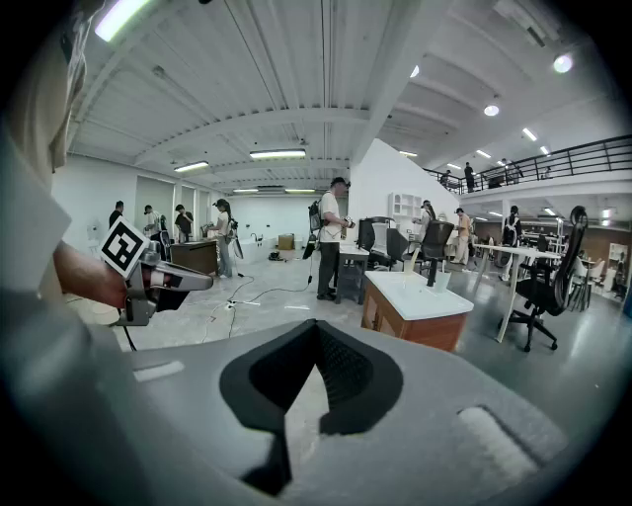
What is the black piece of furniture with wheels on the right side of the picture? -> It is a black office chair.
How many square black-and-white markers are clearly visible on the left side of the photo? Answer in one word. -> One
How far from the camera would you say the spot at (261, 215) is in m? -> 5.10
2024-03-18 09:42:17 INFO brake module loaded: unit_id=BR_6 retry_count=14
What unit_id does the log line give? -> BR_6
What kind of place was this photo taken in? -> It was taken in a large, open indoor workspace with a high white ceiling.
